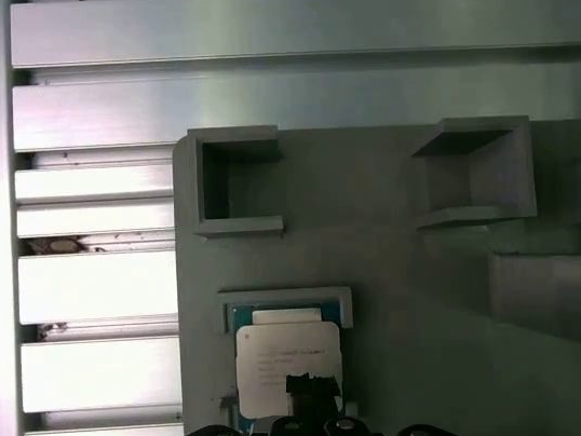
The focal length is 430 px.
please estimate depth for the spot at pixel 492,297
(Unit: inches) 7.6in
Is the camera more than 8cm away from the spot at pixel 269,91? yes
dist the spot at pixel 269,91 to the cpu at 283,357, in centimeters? 12.0cm
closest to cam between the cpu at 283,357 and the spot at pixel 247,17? the cpu at 283,357
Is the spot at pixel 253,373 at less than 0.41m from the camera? yes
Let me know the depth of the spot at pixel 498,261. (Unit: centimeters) 19.0cm
